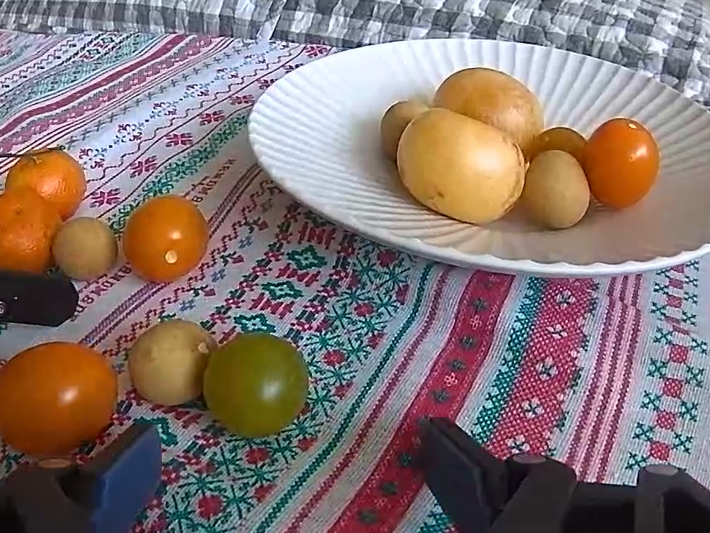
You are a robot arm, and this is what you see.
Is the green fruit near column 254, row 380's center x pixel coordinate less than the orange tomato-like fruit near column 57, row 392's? no
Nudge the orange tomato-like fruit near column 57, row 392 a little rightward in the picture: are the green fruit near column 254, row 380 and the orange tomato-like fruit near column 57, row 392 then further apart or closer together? closer together
